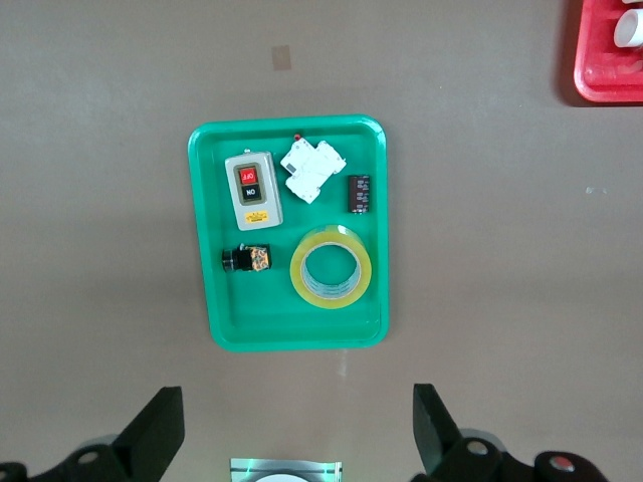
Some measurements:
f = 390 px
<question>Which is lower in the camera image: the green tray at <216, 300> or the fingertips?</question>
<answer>In the camera image, the fingertips appear lower than the green tray at <216, 300>.</answer>
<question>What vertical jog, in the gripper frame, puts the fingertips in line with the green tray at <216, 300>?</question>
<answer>It's 0.054 metres down.</answer>
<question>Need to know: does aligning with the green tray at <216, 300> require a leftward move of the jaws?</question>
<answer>Yes.</answer>
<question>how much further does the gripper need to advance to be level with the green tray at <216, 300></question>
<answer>Around 0.398 metres to go.</answer>
